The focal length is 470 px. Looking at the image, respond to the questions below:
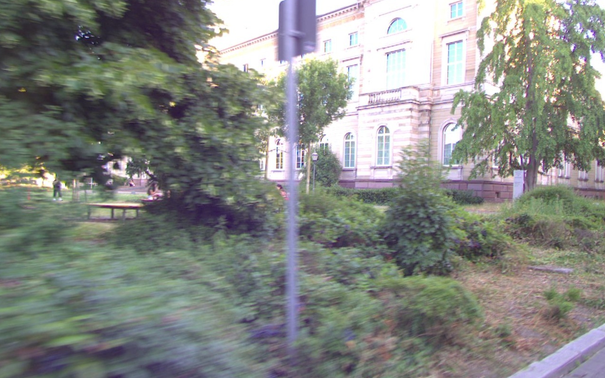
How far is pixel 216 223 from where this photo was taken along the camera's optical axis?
6.30 m

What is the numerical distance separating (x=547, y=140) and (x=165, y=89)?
88.8ft

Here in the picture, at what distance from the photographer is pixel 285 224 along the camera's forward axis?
24.1ft

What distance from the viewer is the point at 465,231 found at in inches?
330

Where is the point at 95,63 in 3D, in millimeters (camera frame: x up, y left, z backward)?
(1134, 1950, -4333)

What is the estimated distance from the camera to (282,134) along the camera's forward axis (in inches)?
938

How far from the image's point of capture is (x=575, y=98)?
2802 cm

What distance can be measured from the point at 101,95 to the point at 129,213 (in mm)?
1608

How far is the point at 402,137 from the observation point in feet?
128

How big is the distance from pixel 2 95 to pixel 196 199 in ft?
7.69

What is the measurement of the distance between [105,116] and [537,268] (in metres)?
7.14

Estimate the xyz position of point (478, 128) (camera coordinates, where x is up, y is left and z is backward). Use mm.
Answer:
(3595, -10849, -30250)

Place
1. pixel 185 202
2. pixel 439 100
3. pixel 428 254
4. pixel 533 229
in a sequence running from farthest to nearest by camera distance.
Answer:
pixel 439 100
pixel 533 229
pixel 428 254
pixel 185 202

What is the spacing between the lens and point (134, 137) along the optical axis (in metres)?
5.69

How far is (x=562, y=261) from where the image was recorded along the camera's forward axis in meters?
8.60

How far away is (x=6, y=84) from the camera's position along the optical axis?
4.35m

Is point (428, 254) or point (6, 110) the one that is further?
point (428, 254)

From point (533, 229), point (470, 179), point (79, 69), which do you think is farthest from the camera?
point (470, 179)

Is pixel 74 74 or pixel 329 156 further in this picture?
pixel 329 156

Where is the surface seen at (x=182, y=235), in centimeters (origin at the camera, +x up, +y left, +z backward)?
(-56, 154, -595)

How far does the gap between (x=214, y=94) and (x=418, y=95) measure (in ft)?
115

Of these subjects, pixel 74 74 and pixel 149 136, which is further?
pixel 149 136

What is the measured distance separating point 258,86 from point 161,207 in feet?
7.05
